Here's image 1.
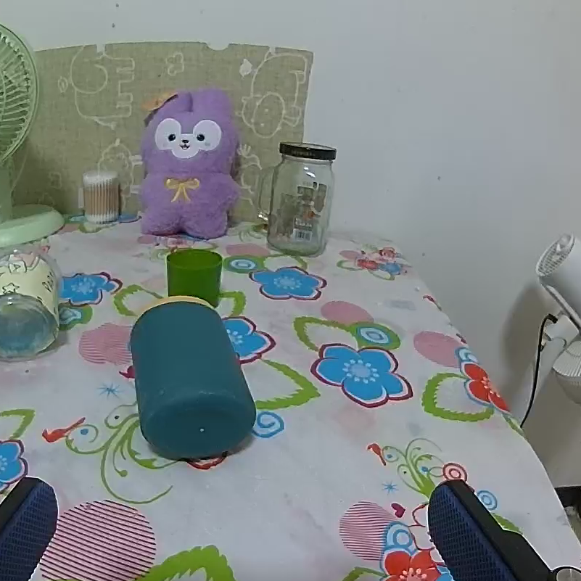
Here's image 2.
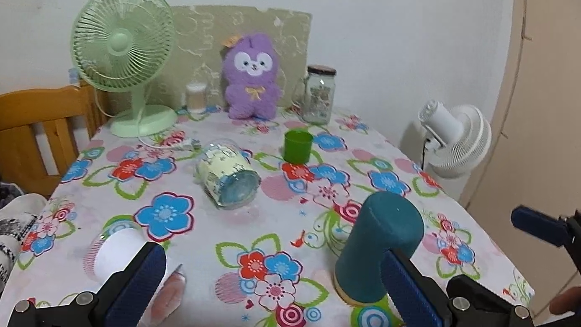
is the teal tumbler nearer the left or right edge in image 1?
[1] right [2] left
[2] left
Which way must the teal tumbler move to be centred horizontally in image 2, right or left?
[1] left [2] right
[1] left
